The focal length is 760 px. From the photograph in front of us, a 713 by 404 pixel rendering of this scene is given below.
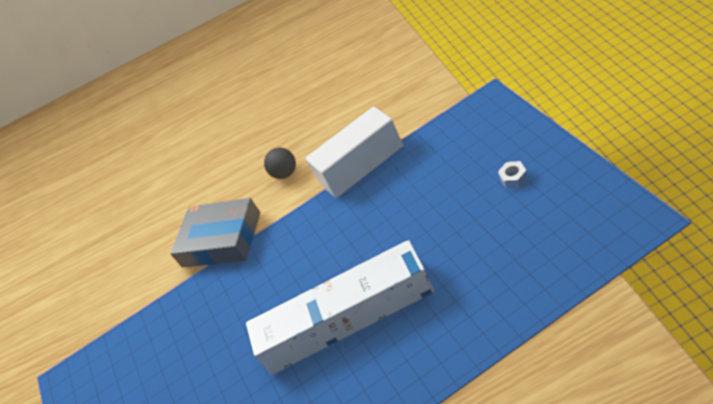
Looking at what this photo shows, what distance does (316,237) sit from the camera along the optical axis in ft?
2.823

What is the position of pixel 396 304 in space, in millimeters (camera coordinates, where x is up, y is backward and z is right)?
(-100, -746, 40)

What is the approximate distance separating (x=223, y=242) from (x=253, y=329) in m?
0.147

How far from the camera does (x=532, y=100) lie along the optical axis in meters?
1.893

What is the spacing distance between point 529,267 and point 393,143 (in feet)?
0.809

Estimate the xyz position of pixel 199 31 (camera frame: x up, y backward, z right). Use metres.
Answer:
(0.285, -1.282, -0.262)

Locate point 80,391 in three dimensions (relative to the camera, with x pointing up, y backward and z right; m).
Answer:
(-0.203, -0.834, -0.296)

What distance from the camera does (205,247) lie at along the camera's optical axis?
2.860 feet

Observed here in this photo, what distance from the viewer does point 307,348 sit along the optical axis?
29.39 inches

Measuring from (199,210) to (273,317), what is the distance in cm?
22.2

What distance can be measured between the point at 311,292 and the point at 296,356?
0.207ft

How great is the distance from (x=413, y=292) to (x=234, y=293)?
218mm

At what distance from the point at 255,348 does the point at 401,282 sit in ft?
0.501

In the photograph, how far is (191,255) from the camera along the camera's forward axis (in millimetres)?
883

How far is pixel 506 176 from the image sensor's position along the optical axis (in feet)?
2.624

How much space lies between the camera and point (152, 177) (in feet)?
3.456

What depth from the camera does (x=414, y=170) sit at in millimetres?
875

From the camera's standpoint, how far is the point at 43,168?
1.167 meters
